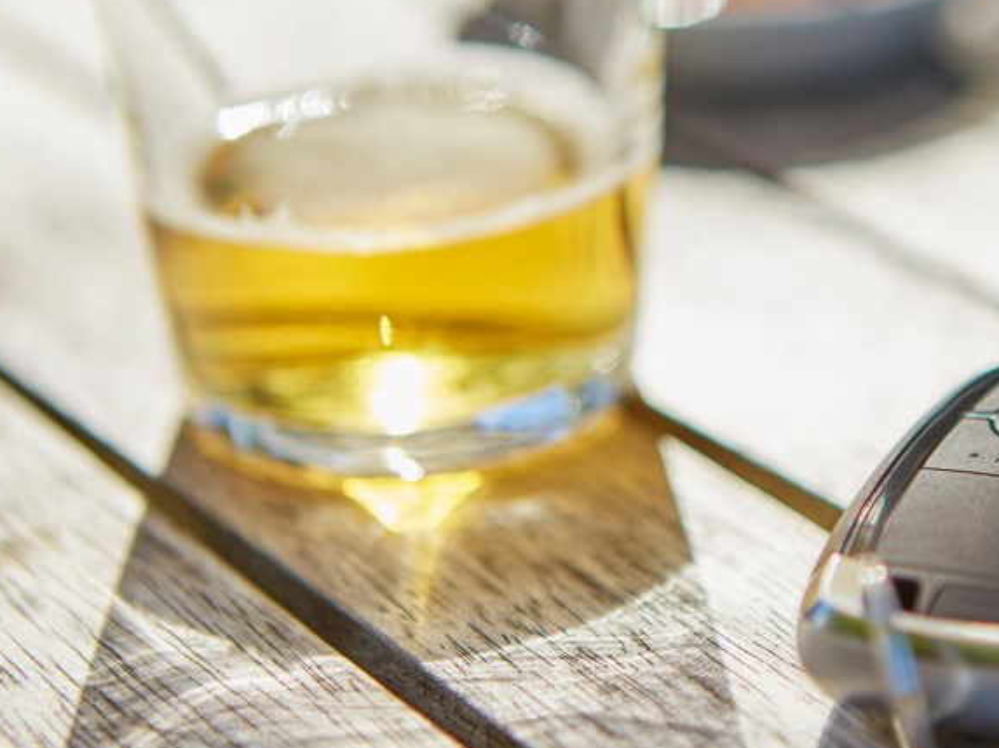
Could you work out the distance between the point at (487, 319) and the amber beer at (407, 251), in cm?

1.6

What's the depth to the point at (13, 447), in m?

0.416

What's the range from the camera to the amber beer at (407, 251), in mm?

392

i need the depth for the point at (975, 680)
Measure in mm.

325

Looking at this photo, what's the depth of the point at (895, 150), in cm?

51.7

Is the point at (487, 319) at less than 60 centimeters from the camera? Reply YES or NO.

YES

